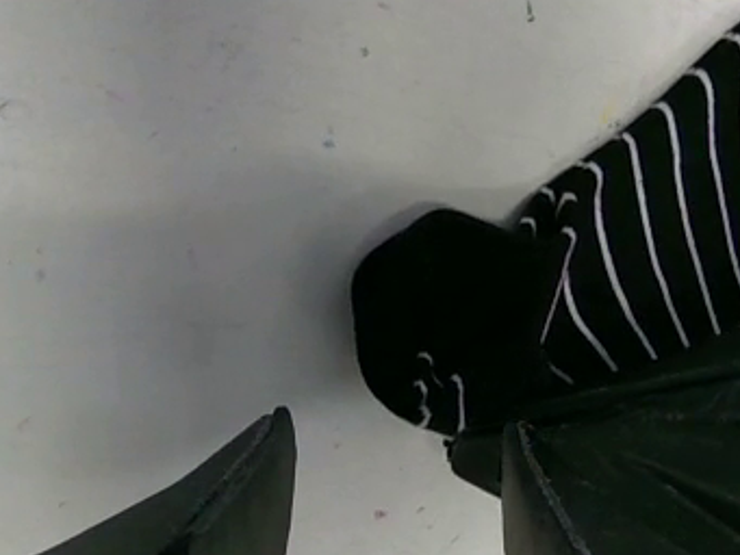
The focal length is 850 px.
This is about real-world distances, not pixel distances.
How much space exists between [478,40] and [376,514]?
4.35 inches

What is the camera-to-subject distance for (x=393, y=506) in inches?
7.99

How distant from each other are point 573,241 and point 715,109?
46 mm

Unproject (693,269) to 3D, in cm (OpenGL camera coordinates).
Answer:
(7.9, 0.2, -20.2)

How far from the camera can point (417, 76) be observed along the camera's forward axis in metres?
0.161

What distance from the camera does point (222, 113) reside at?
0.484 feet

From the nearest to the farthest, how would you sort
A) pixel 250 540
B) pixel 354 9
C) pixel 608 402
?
pixel 250 540, pixel 354 9, pixel 608 402

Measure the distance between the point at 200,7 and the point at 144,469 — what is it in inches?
3.42

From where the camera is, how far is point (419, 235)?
0.168 m

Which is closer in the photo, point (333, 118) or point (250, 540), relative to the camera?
point (250, 540)

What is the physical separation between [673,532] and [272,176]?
105 mm

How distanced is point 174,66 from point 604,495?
0.094m

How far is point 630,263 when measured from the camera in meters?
0.193

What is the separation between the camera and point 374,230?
0.557 ft

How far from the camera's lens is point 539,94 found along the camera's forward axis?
17.5 cm

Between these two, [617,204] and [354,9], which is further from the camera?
[617,204]

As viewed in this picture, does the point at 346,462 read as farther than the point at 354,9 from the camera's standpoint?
Yes

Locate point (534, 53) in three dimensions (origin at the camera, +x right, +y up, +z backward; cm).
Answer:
(3.3, 4.4, -17.0)

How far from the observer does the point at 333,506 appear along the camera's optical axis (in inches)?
7.64

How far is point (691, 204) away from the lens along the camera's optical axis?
0.196 metres

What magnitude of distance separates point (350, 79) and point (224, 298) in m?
0.046

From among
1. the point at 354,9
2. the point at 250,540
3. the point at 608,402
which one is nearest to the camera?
the point at 250,540

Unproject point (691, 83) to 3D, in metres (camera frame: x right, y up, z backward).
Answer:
(0.072, 0.043, -0.188)
